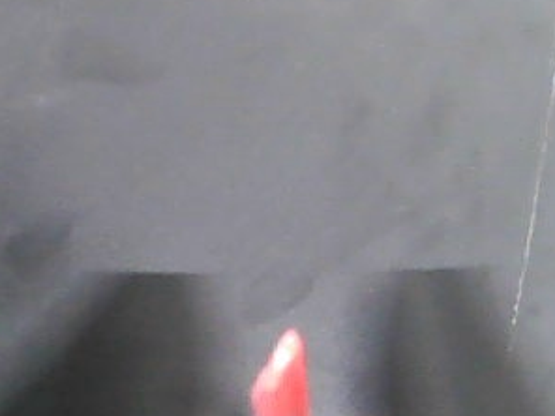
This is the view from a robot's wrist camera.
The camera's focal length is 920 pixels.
Where along the depth axis is point (235, 235), counting from the camera, in inches? Digits only.
=> 8.6
If I drew a straight line from point (520, 289) to point (374, 315), how long would it be, in inches? Digits only.
=> 1.6
How far is point (235, 235) to point (87, 177), in inches? Digits only.
=> 1.4
